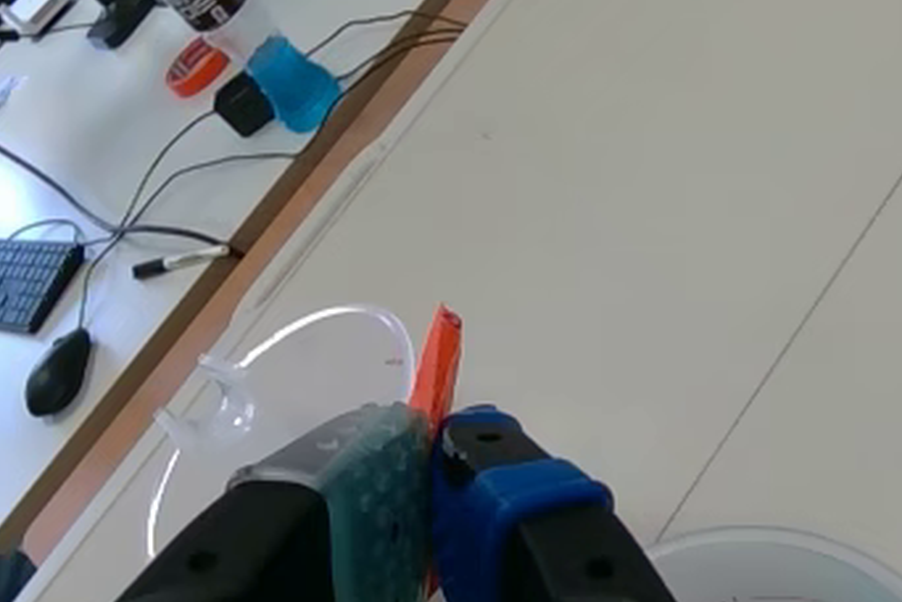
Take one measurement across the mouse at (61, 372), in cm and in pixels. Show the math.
Real size ≈ 9.3 cm
Edge pixels: (35, 412), (87, 333)
Size in the image = √((87 - 35)² + (412 - 333)²) = 95 px
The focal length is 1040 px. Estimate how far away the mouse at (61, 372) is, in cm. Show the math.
Distance from the camera = focal length × real size / size in the image = 1040 × 9.3 / 95 = 101.8 cm
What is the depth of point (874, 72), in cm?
36.2
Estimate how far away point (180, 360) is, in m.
0.953
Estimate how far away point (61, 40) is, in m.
1.666
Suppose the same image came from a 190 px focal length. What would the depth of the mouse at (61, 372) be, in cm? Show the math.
Distance from the camera = focal length × real size / size in the image = 190 × 9.3 / 95 = 18.6 cm
